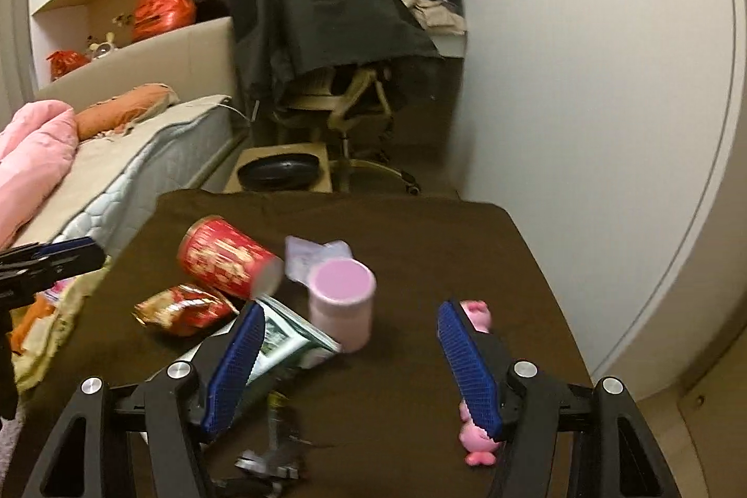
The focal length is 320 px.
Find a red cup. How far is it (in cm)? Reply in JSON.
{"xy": [222, 258], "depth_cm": 27.5}
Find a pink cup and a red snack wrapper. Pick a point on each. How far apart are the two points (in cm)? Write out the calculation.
Pink cup: at (341, 284), depth ≈ 24.0 cm
Red snack wrapper: at (182, 310), depth ≈ 25.1 cm
Difference in the image plane ≈ 14.6 cm
Depth difference = 25.1 − 24.0 = 1.1 cm
Straight-line distance = √(difference in the image plane² + depth difference²) = √(14.6² + 1.1²) = 14.6 cm
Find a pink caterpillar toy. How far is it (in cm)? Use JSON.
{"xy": [480, 447], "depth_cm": 17.1}
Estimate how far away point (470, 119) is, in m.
1.167
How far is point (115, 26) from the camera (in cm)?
139.8
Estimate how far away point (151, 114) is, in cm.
100.6
